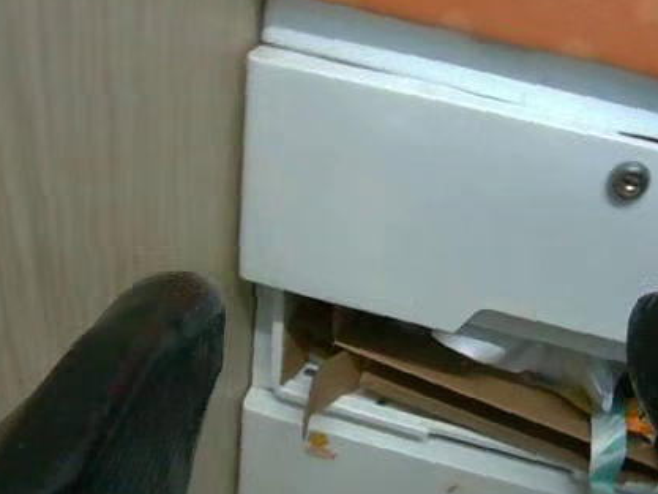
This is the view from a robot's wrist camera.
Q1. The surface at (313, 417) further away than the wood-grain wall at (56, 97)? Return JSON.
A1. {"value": true}

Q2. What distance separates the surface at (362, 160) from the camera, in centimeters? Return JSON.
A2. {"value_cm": 36.1}

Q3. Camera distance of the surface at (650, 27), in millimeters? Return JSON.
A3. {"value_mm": 301}

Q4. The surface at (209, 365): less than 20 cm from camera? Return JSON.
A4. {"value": true}

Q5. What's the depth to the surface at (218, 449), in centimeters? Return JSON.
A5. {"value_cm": 49.4}

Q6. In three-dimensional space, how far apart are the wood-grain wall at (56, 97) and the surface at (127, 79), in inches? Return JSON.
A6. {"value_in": 1.7}

